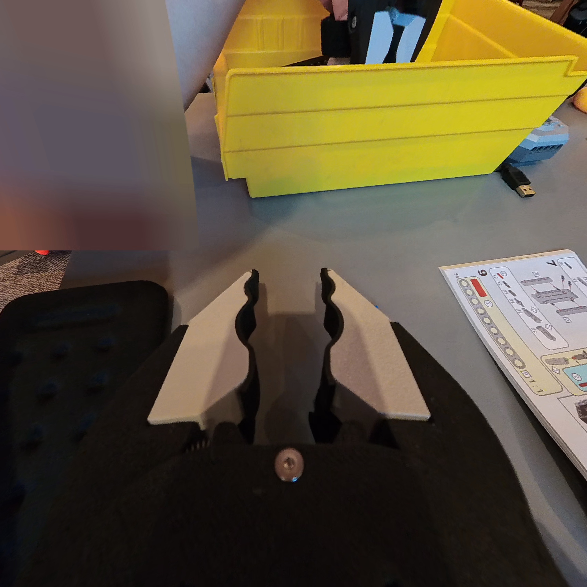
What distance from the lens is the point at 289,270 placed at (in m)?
0.198

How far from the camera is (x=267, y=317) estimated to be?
17.8cm

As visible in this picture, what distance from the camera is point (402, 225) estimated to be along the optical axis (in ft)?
0.750

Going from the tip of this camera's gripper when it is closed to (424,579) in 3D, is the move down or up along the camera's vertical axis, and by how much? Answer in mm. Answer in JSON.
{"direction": "down", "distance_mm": 56}

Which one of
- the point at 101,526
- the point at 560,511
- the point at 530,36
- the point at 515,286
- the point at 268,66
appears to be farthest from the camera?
the point at 268,66

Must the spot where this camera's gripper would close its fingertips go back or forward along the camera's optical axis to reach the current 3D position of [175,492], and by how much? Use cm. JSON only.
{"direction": "back", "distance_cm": 10.7}

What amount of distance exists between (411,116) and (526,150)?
0.562 feet

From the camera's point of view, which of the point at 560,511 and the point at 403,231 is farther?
the point at 403,231

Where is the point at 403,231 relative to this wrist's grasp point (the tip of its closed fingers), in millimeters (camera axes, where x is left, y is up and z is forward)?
(-102, 44, 72)

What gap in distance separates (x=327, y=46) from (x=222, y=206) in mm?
158

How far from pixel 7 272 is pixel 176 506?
1467 mm

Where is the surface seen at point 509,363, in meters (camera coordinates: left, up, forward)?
(-0.142, -0.046, 0.162)

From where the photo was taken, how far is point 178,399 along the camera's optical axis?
2.63 inches

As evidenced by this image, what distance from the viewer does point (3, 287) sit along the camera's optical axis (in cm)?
95.0

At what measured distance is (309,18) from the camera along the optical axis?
27.4 centimetres

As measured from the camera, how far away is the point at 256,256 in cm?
20.4

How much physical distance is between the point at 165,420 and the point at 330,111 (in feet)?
0.673

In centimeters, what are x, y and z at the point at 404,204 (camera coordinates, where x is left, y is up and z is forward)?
(-10.9, 8.7, 24.2)

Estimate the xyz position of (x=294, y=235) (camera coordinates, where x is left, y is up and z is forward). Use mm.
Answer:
(-1, 51, 217)

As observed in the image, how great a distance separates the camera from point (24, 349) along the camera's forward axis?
0.139 m

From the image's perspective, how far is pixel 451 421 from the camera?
0.062 metres

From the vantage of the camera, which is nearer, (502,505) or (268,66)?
(502,505)

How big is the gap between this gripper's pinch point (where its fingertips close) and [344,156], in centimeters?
12.8

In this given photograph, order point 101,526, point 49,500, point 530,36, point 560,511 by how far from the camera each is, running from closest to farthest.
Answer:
point 101,526 → point 49,500 → point 560,511 → point 530,36

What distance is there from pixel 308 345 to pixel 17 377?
6.37 inches

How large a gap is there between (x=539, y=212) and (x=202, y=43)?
12.87 inches

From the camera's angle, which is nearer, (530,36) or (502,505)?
(502,505)
